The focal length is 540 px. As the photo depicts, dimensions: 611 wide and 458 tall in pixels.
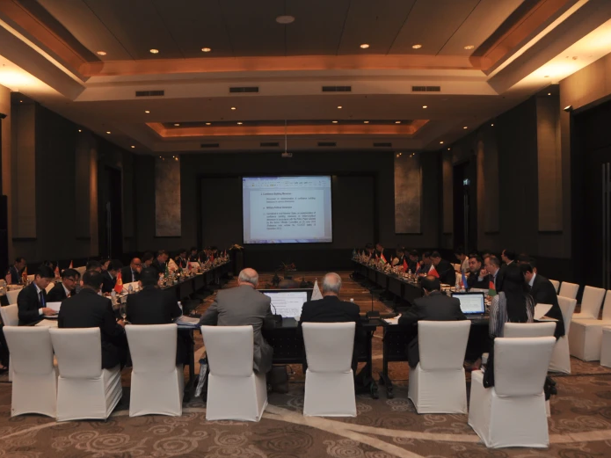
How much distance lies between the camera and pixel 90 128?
1257 cm

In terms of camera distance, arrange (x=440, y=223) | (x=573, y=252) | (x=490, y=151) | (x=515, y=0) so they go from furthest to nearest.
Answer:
(x=440, y=223) → (x=490, y=151) → (x=573, y=252) → (x=515, y=0)

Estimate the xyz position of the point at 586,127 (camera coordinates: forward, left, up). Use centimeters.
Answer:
(888, -463, 166)

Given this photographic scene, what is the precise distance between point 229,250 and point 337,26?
9214 mm

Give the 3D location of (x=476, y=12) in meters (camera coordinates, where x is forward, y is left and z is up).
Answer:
(7.77, -2.46, 3.12)

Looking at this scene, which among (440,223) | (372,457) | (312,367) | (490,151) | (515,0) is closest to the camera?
(372,457)

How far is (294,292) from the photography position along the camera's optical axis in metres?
4.88

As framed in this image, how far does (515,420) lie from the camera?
3455mm

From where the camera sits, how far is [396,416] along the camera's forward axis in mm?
4049

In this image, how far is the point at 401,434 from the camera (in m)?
3.68

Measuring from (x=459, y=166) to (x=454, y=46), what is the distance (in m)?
6.94

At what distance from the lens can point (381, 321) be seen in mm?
4541

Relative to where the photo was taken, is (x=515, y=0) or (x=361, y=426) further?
(x=515, y=0)

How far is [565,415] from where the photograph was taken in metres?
4.00

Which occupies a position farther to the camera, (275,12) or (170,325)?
(275,12)

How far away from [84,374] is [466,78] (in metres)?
8.36

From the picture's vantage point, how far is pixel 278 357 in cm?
477

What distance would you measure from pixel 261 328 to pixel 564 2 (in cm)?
627

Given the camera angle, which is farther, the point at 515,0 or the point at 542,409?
the point at 515,0

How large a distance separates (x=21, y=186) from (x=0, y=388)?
5965mm

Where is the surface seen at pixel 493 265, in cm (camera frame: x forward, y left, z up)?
(581, -203, -40)

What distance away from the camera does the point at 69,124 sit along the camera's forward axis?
38.0 ft

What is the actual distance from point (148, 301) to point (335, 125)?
12.4 m
